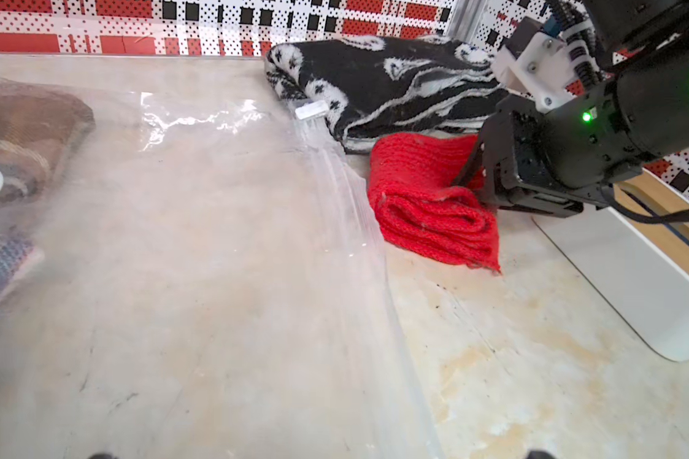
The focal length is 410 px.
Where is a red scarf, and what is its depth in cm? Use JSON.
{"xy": [428, 208], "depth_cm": 33.9}
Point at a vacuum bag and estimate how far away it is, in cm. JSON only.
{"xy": [230, 323], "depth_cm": 26.6}
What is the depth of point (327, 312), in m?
0.290
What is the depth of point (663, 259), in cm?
32.1
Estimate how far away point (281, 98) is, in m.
0.487
